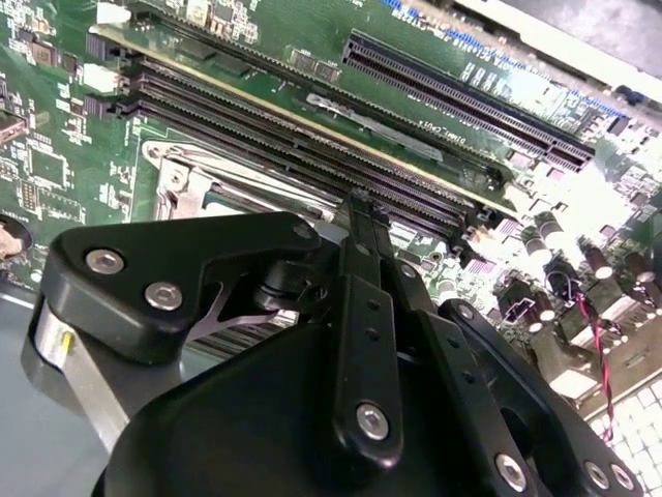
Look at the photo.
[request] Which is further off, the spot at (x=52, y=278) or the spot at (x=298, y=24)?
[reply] I'd go with the spot at (x=298, y=24).
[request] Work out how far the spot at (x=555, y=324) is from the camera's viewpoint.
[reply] Approximately 7.4 in.
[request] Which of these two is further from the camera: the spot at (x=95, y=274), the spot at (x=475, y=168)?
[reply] My answer is the spot at (x=475, y=168).
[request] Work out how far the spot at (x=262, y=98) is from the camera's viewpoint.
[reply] About 4.6 in from the camera.
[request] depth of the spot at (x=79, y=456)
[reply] The spot at (x=79, y=456) sits about 7.2 in away.
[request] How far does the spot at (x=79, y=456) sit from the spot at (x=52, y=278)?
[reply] Just about 6.3 in.
